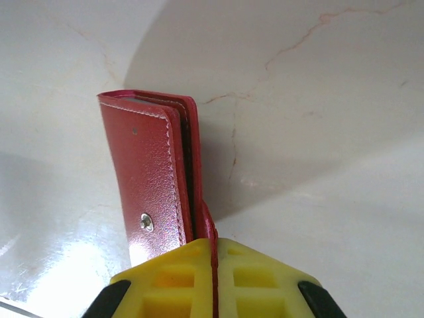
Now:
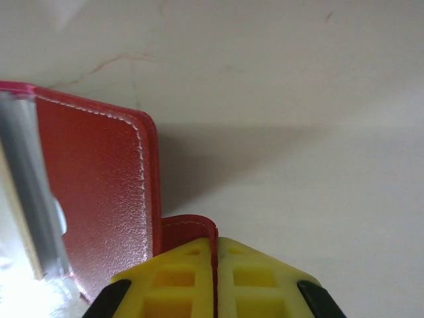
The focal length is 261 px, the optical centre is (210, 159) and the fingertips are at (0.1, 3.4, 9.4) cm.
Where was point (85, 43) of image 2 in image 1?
[205, 82]
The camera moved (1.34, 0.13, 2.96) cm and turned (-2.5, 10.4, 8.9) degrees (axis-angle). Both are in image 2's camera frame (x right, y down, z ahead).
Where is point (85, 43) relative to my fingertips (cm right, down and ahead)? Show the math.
Same point in image 1: (205, 82)
Lens distortion: small
With the camera's turn undone = (205, 82) rotated by (2.5, -10.4, -8.9) degrees = (143, 73)
Shift in x = 143 − 85 = 58 px
Pixels from centre = 143 − 210 = -67 px
Depth = (focal length × move right − pixels from centre × move ahead) ÷ shift = (261 × 1.34 − (-67) × 2.96) ÷ 58 = (349.74 − (-198.32)) ÷ 58 = 548.06 ÷ 58 = 9.4 cm
Right of the camera = (x − centre x) × depth ÷ focal length = (85 − 210) × 9.4 ÷ 261 = -4.5 cm
Down from the camera = (y − centre y) × depth ÷ focal length = (43 − 159) × 9.4 ÷ 261 = -4.2 cm
From the fingertips = (right, down, depth) − fingertips = (-4.5, -4.2, 9.4) − (0.1, 3.4, 9.4) = (-4.6, -7.6, 0.0) cm
Is that point where the fingertips would close? no
